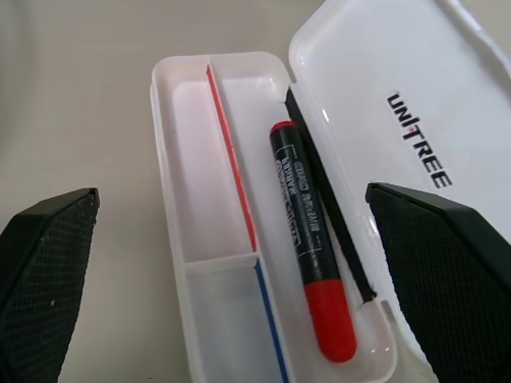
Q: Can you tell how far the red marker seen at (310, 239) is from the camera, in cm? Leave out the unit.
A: 19.3
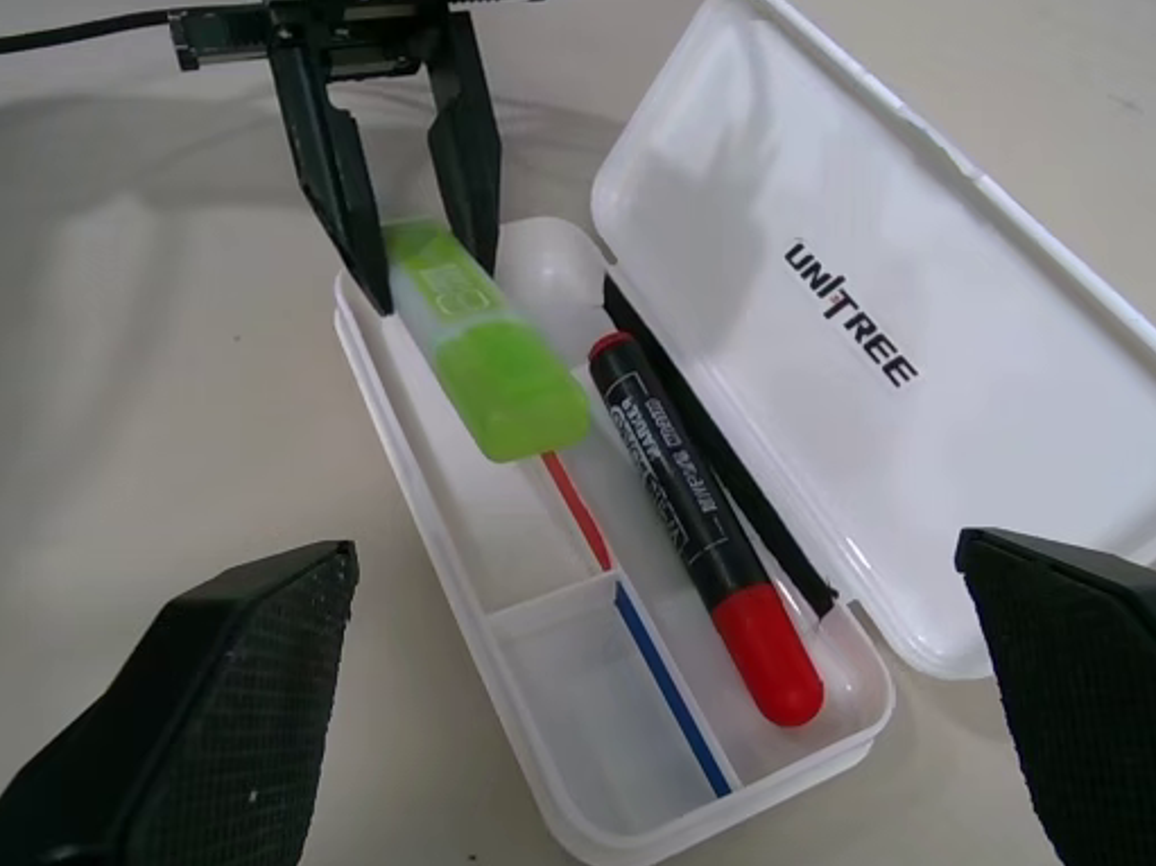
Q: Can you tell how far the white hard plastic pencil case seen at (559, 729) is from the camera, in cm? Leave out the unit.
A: 21.5
